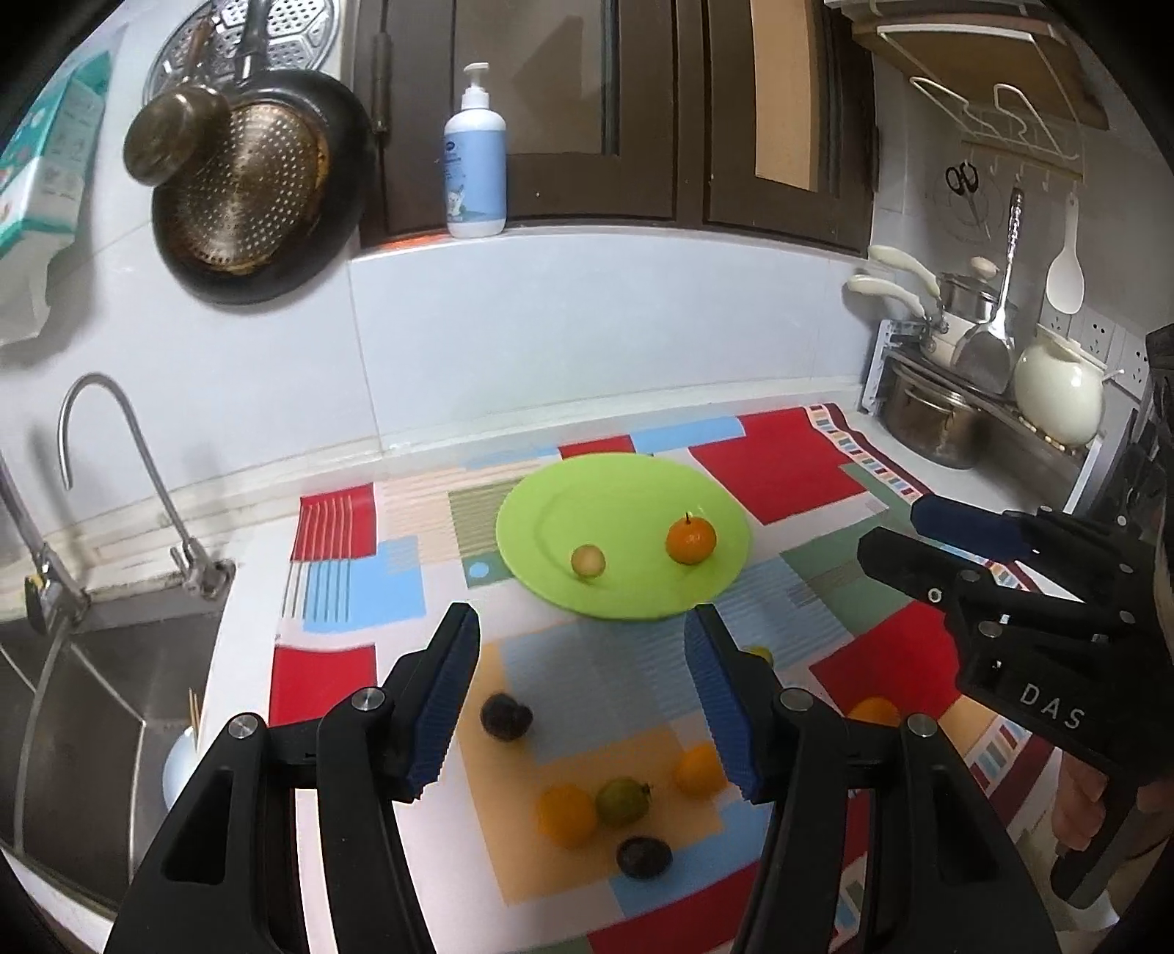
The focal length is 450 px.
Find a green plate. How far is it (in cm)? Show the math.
Pixel: (558, 507)
Edge pixels: (495, 536), (752, 536)
Span in the image = 752 - 495 = 257 px
Actual span: about 21.7 cm
Distance = focal length * actual span / span in the image = 450 * 21.7 / 257 = 38.0 cm
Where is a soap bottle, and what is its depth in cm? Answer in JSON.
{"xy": [475, 162], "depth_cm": 31.6}
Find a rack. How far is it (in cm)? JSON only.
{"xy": [876, 366], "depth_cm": 57.6}
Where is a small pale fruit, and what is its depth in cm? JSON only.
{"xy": [588, 562], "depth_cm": 34.1}
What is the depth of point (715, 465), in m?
0.49
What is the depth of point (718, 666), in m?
0.09
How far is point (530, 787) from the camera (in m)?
0.22
